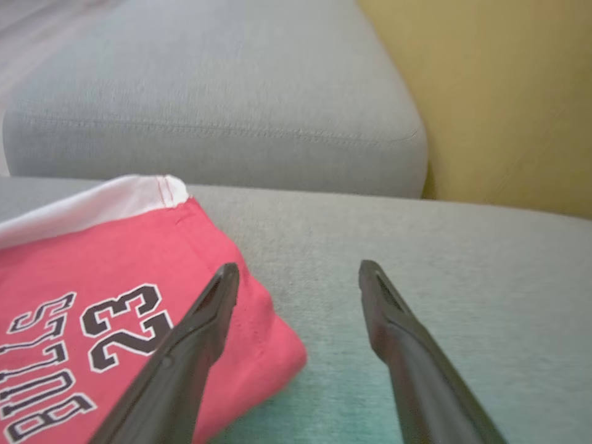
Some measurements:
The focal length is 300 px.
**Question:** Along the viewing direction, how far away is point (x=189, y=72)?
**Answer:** Approx. 36.0 cm.

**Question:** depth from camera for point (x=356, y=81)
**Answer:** Approx. 38.2 cm.

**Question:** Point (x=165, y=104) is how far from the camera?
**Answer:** Approx. 34.4 cm.

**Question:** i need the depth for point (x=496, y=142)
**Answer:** Approx. 36.4 cm.

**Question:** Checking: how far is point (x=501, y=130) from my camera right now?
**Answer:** Approx. 35.5 cm.

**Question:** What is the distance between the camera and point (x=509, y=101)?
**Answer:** Approx. 34.4 cm.

